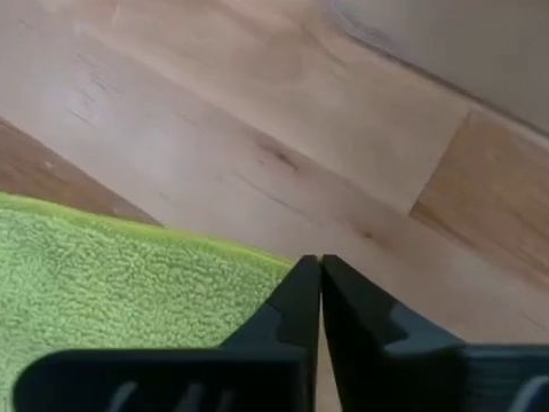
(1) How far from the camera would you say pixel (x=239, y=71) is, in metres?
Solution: about 0.123 metres
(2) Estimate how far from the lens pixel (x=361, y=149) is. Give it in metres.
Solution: about 0.114 metres
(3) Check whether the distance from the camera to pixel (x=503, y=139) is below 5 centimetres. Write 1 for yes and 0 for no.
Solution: 0
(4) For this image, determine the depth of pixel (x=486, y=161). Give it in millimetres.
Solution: about 107 millimetres
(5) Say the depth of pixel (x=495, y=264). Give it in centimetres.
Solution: about 10.5 centimetres
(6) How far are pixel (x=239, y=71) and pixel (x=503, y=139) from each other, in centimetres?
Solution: about 8.5 centimetres
